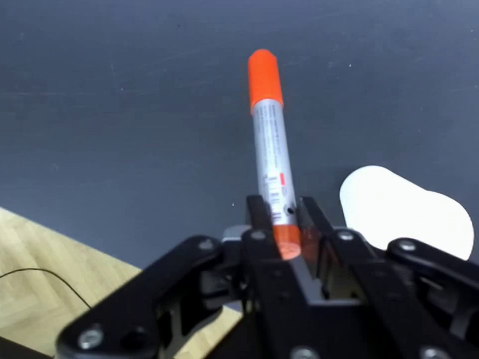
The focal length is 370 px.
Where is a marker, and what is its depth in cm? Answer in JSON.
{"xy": [265, 88], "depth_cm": 20.9}
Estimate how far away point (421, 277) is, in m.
0.113
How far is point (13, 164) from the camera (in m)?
0.419
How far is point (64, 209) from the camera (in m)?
0.432
